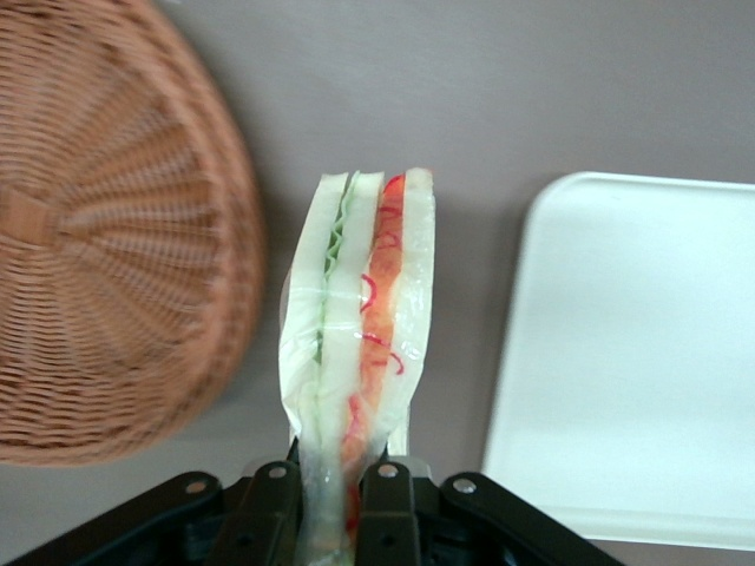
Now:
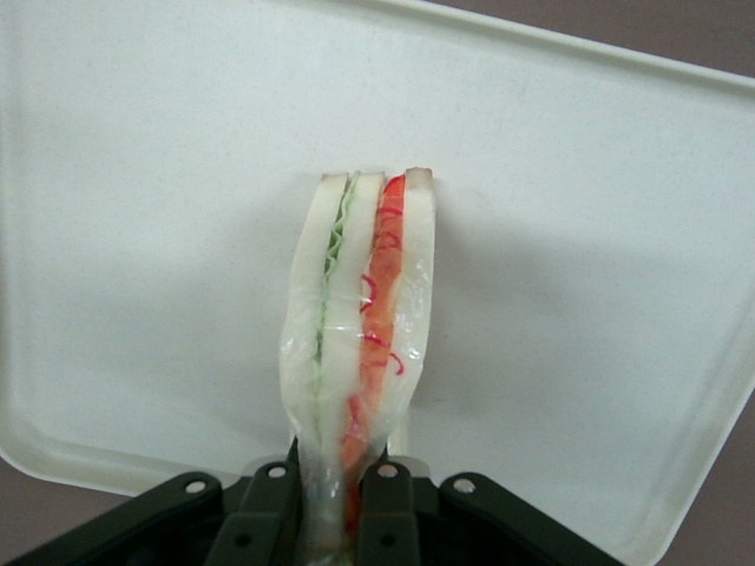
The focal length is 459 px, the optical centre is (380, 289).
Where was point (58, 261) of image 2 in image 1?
[543, 379]
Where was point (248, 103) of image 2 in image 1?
[702, 260]
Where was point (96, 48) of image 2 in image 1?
[599, 239]
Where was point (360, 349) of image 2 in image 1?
moved
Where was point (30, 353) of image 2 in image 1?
[508, 444]
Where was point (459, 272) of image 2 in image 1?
out of view
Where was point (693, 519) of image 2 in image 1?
out of view
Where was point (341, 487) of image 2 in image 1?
moved
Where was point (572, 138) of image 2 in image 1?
out of view
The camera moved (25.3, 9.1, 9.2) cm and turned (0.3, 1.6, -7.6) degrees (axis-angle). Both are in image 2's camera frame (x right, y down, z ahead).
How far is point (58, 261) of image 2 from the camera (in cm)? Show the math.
Same point in image 1: (543, 379)
Lens distortion: small
Corrected for the turn = (543, 379) rotated by (-0.3, -1.6, 7.6) degrees = (516, 400)
Disparity in x = 516 - 58 = 458 px
Pixels from centre = 516 - 380 = 136 px
Depth = (focal length * move right - pixels from centre * move ahead) / disparity = (459 * 25.3 - 136 * 9.2) / 458 = (11612.7 - 1251.2) / 458 = 10361.5 / 458 = 22.6 cm
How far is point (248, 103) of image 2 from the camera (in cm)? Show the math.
Same point in image 1: (702, 260)
Lens distortion: small
Corrected for the turn = (702, 260) rotated by (-0.3, -1.6, 7.6) degrees = (684, 304)
Disparity in x = 684 - 248 = 436 px
Pixels from centre = 684 - 380 = 304 px
Depth = (focal length * move right - pixels from centre * move ahead) / disparity = (459 * 25.3 - 304 * 9.2) / 436 = (11612.7 - 2796.8) / 436 = 8815.9 / 436 = 20.2 cm
